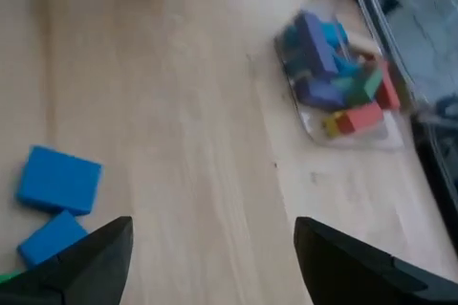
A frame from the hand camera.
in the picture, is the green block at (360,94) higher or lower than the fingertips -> The green block at (360,94) is higher in the picture.
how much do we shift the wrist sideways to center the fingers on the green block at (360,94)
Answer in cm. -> That's 18.4 cm to the right.
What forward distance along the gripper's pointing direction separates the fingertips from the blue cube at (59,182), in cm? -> 5.5 cm in the pointing direction.
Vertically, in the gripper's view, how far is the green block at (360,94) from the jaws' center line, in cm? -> Go 1.8 cm up.
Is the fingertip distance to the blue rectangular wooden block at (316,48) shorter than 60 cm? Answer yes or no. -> Yes
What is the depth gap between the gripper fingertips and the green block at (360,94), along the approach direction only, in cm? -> 25.6 cm.
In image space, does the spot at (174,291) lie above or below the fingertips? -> In the picture, the spot at (174,291) is below the fingertips.
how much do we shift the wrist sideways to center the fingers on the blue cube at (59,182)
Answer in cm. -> 7.7 cm to the left, approximately.
